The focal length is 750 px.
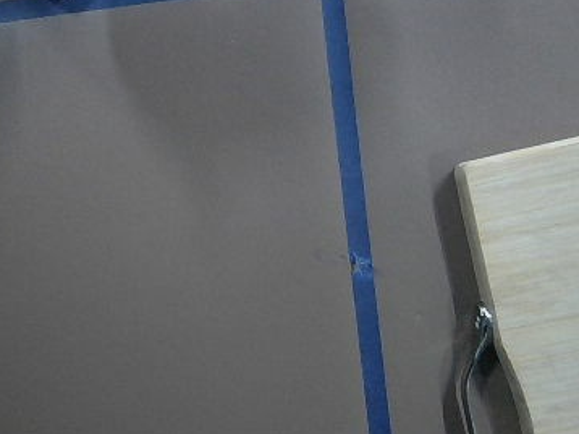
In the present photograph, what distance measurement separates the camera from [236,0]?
0.330m

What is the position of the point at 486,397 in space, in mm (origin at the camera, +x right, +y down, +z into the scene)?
(86, 79, 335)

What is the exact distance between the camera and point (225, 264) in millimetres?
332

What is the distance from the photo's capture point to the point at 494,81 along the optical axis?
0.332m

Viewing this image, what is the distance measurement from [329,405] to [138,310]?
0.094 metres

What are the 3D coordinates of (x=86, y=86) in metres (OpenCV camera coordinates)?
(-0.090, -0.058, 0.330)

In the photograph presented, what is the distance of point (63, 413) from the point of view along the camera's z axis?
1.087 feet

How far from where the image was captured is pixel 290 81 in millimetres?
331

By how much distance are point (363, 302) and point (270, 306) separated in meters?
0.041

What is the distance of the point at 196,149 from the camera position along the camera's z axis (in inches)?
13.03

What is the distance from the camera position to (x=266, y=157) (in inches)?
13.05

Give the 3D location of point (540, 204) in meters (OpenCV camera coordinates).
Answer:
(0.105, -0.005, 0.320)

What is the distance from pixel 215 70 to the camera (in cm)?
33.0

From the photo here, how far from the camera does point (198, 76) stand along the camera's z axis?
330mm

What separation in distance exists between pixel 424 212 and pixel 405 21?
0.084m

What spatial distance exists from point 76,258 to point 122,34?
101 millimetres

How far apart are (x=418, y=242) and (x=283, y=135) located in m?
0.075

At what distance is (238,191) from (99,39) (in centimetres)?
9.2
